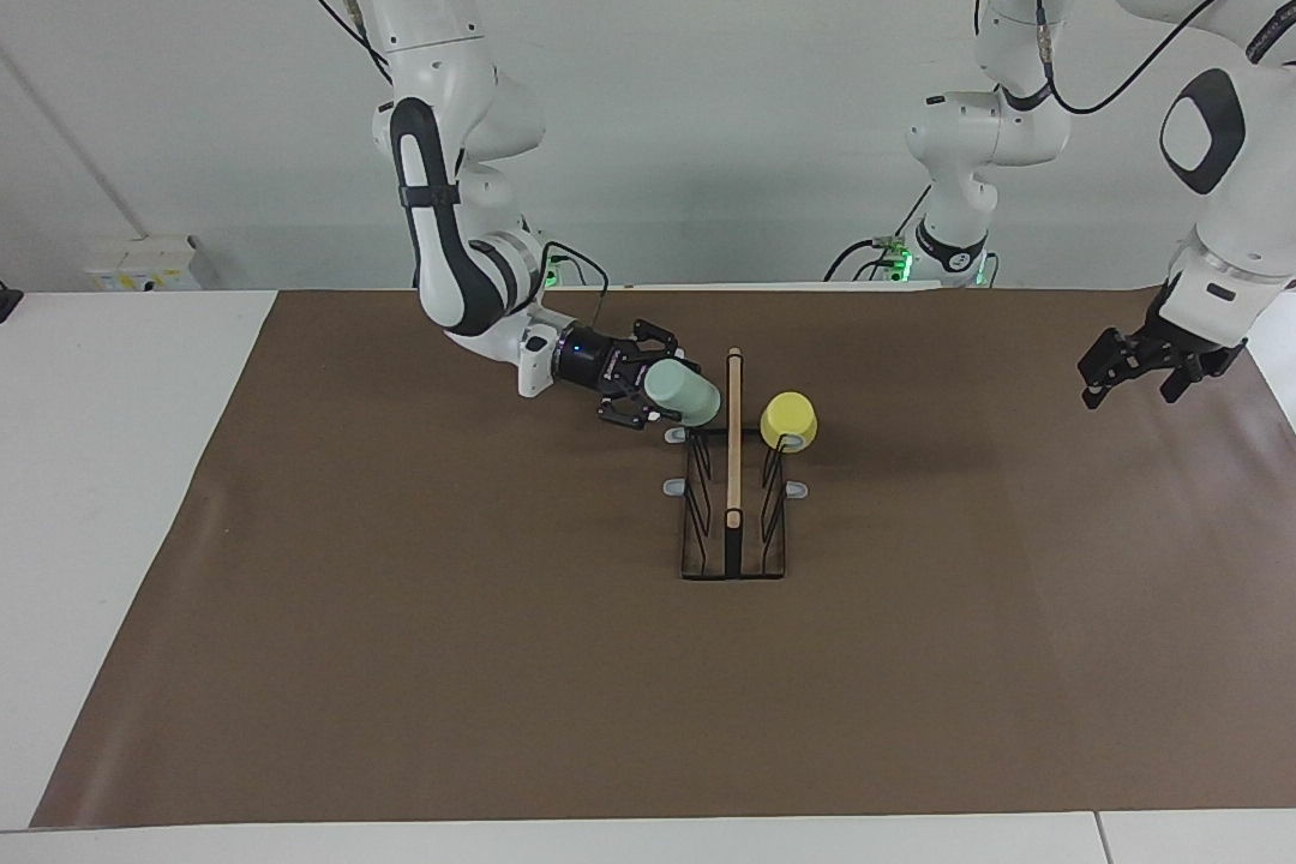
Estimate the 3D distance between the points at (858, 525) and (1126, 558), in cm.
35.0
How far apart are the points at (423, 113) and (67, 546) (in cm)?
73.6
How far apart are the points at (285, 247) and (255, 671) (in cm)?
140.7
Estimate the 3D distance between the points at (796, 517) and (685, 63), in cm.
107.3
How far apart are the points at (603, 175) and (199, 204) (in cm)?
97.2
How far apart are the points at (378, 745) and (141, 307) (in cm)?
87.3
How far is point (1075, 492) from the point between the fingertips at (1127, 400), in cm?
26.5
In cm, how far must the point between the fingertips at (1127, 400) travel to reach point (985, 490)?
27.0
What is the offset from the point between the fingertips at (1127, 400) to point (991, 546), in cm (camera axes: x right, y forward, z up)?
-8.0, 18.4, -18.6
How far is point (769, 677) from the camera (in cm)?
87.3
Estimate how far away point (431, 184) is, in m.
0.792
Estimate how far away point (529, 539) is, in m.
0.972
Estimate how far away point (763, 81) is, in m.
1.600
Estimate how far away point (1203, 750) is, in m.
0.832
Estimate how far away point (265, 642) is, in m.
0.884
